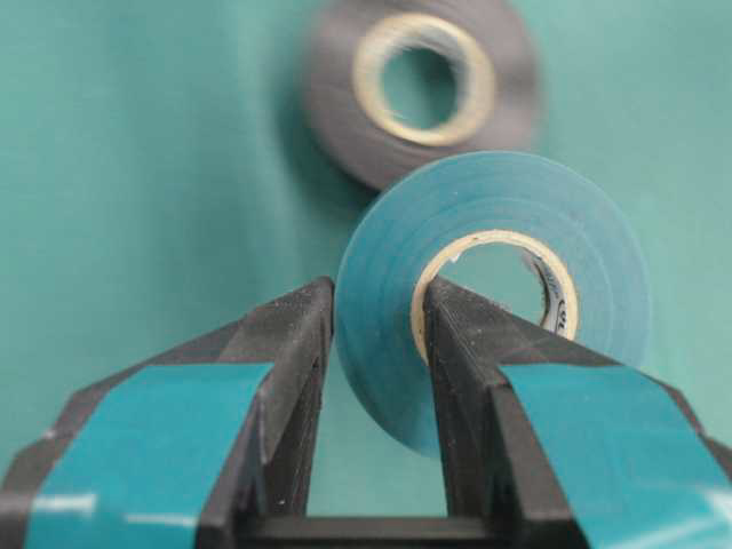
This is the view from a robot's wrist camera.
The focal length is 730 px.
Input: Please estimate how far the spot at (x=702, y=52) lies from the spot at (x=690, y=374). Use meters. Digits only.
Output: 0.106
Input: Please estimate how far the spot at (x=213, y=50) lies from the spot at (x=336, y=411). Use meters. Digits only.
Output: 0.118
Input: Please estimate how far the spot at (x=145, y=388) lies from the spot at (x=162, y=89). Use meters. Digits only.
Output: 0.155
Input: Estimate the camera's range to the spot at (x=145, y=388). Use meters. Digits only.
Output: 0.089
